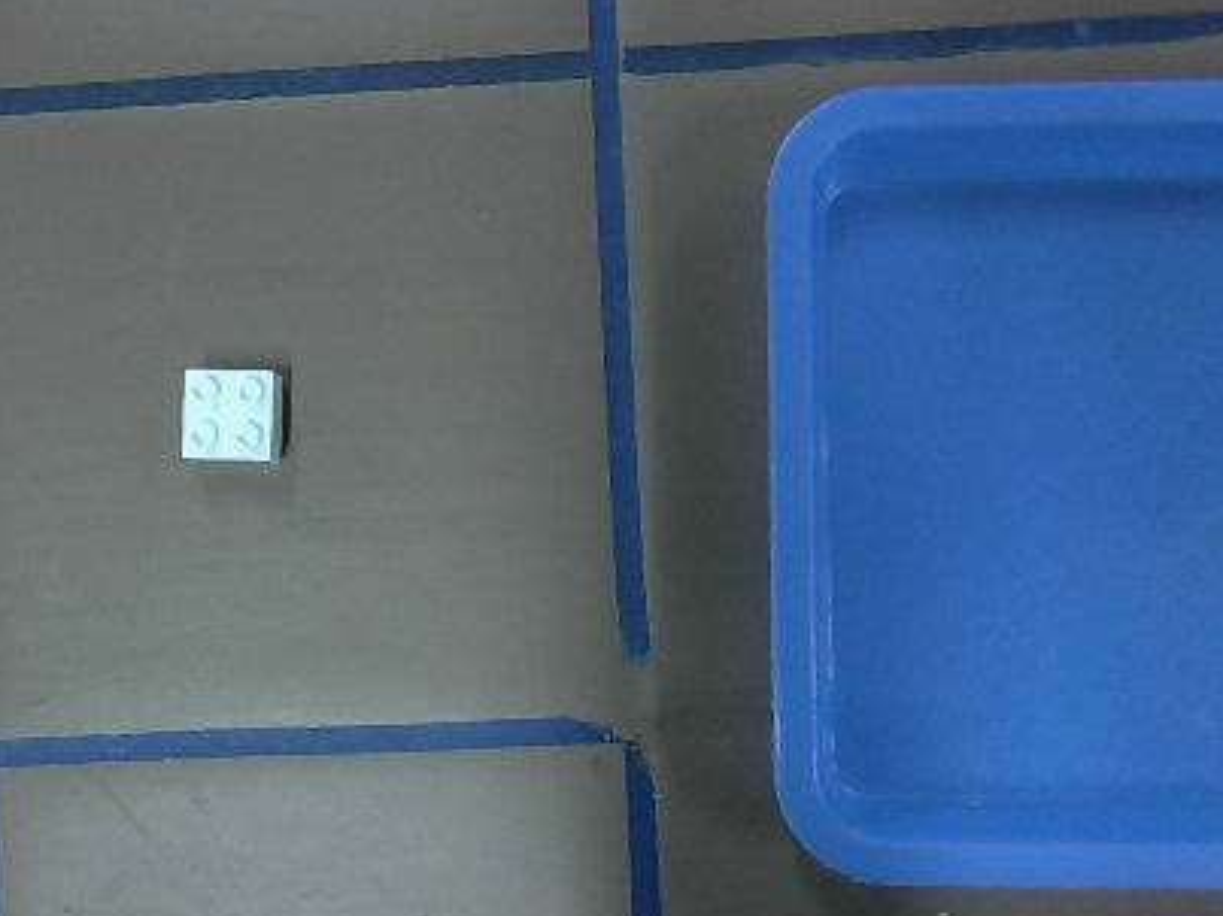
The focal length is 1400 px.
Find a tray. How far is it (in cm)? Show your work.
Location: (1084, 319)
Edge pixels: (1083, 86), (1083, 884)
Span in pixels = 884 - 86 = 798 px
Actual span: about 26.2 cm
Depth = focal length * actual span / span in pixels = 1400 * 26.2 / 798 = 46.0 cm
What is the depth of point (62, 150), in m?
0.524
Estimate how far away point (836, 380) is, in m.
0.497
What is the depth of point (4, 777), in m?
0.519
